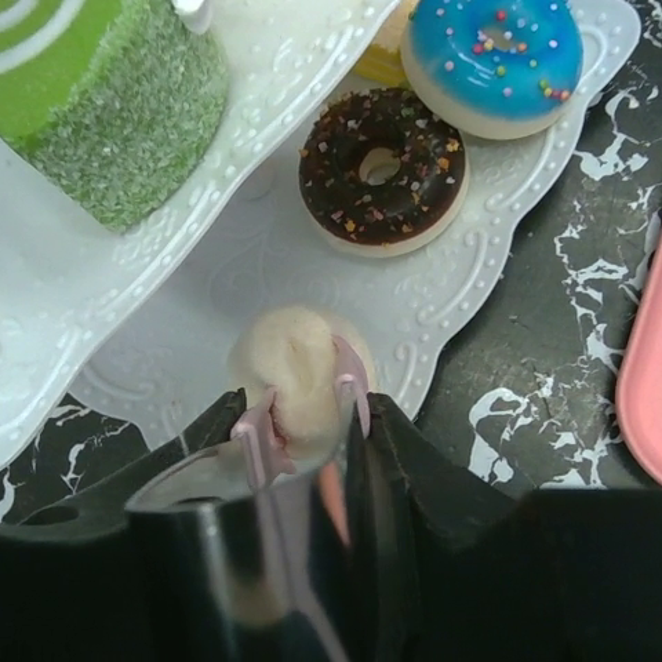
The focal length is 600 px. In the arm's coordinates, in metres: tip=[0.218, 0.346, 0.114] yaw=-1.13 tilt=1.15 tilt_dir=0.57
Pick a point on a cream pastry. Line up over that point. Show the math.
Cream pastry: pixel (294, 362)
Going straight down, the gripper lands at: (303, 407)
Error right in the picture: about -0.001 m
Error up in the picture: about 0.012 m
Picture right, in the arm's axes = (cos(yaw), sin(yaw)) = (cos(-1.13), sin(-1.13)) = (0.427, -0.904)
Picture up, in the arm's axes = (-sin(yaw), cos(yaw)) = (0.904, 0.427)
Move = error right * picture right + error up * picture up = -0.001 * (0.427, -0.904) + 0.012 * (0.904, 0.427) = (0.010, 0.006) m
Target = tip + move = (0.218, 0.346) + (0.010, 0.006) = (0.228, 0.352) m
Distance to move = sqrt(0.010^2 + 0.006^2) = 0.012 m
Lined up to begin with (within 0.02 m)? 0.012 < 0.02, so yes
